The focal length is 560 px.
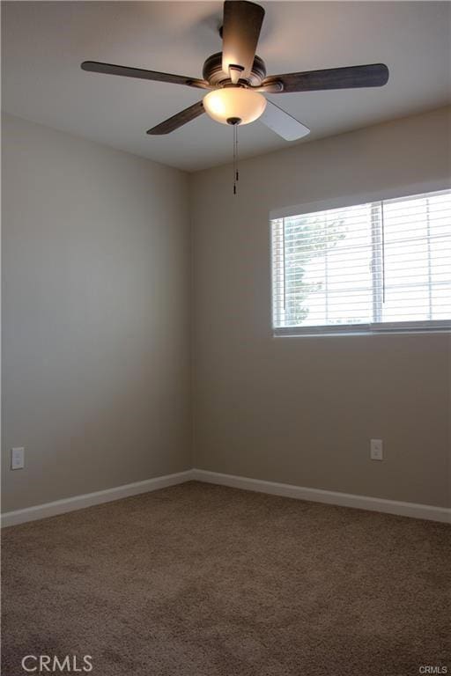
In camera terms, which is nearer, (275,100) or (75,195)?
(275,100)

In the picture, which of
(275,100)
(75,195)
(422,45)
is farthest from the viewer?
(75,195)

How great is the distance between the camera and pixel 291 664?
1757mm

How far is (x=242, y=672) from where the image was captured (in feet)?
5.60

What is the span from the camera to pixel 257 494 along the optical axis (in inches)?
154

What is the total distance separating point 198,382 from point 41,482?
1.45 metres

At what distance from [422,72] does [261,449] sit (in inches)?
99.7

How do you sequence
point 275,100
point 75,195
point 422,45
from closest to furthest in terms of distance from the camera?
point 422,45
point 275,100
point 75,195

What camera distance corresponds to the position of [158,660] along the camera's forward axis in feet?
5.84

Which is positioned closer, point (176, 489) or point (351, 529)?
point (351, 529)

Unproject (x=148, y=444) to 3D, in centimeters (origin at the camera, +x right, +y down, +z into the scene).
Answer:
(-56, 77, 408)

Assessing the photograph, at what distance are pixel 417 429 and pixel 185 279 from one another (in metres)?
2.08

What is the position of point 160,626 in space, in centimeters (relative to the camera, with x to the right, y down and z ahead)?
(-23, 103, 200)

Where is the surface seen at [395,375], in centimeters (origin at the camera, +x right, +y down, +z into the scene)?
(102, 23, 339)

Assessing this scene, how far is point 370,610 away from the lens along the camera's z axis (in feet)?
6.95

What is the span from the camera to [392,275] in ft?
11.2

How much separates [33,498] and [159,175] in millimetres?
2438

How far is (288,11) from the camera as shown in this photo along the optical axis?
2297 mm

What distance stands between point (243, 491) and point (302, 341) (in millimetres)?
1154

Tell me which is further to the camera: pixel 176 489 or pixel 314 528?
pixel 176 489

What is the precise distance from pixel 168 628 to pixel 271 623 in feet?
1.20

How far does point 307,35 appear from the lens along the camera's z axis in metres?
2.47

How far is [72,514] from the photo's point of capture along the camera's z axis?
3.44 metres
